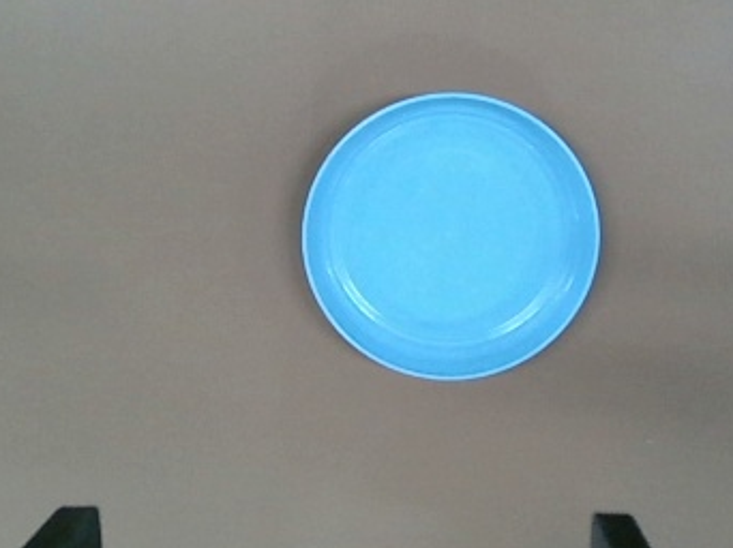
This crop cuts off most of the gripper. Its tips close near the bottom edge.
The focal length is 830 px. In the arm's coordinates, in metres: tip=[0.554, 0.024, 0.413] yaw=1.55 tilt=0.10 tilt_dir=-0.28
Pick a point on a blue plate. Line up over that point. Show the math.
Blue plate: pixel (451, 236)
Where the gripper would land: (401, 186)
Offset right in the picture ~ 0.033 m
Offset up in the picture ~ -0.035 m
Picture right, in the arm's axes = (cos(yaw), sin(yaw)) = (cos(1.55), sin(1.55)) = (0.021, 1.000)
Picture up, in the arm's axes = (-sin(yaw), cos(yaw)) = (-1.000, 0.021)
Move = offset right * picture right + offset up * picture up = 0.033 * (0.021, 1.000) + (-0.035) * (-1.000, 0.021) = (0.036, 0.032) m
New position = tip + move = (0.554, 0.024) + (0.036, 0.032) = (0.590, 0.056) m
Length of the move = sqrt(0.036**2 + 0.032**2) = 0.048 m
Lined up before moving (within 0.02 m)? 0.048 >= 0.02, so no
